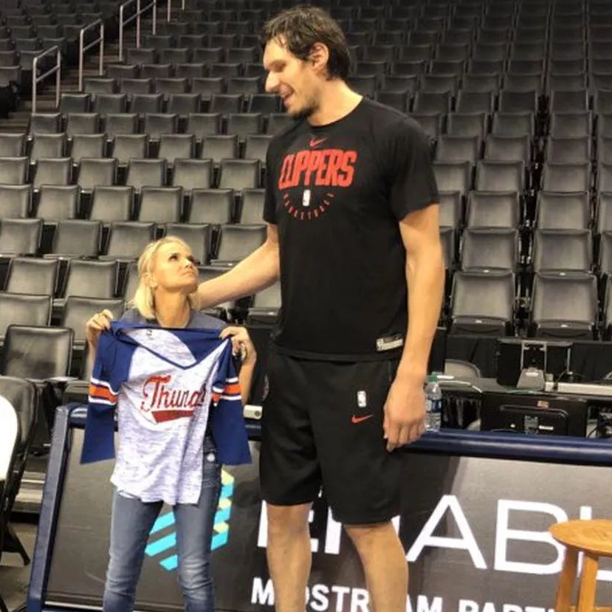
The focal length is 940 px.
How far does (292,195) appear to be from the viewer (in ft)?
7.76

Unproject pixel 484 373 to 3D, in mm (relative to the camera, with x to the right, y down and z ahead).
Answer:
(1055, 406, 5635)

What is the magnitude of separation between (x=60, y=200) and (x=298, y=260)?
17.5 feet

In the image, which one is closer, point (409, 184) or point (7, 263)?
point (409, 184)

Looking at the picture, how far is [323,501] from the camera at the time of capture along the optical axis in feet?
9.07

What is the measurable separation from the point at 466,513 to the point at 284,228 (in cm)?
96

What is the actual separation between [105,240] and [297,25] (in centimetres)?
478

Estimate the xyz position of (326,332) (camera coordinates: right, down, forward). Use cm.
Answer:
(5, 7, 234)

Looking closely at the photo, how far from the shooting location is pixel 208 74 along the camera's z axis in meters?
9.98

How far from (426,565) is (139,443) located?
90 centimetres

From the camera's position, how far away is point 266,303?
604cm

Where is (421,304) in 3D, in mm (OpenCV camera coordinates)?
(273, -2, 2253)

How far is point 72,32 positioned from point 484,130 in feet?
18.8

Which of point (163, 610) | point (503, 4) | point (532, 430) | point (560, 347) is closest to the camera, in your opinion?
point (163, 610)

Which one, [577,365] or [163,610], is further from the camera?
[577,365]

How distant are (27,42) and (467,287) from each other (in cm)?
746

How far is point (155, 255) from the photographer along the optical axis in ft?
8.05

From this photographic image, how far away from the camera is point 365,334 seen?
2.32 metres

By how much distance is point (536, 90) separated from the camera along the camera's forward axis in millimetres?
8913

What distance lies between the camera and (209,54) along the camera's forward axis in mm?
10445

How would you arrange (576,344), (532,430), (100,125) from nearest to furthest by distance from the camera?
(532,430) → (576,344) → (100,125)

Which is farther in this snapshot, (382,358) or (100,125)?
(100,125)

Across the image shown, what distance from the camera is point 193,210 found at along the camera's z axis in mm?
7054
